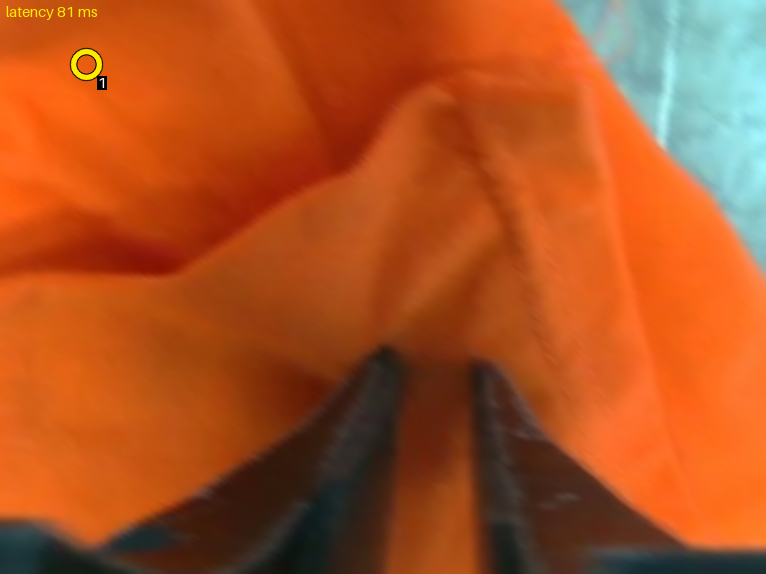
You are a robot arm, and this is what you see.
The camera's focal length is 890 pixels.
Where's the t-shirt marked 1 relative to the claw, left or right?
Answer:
left
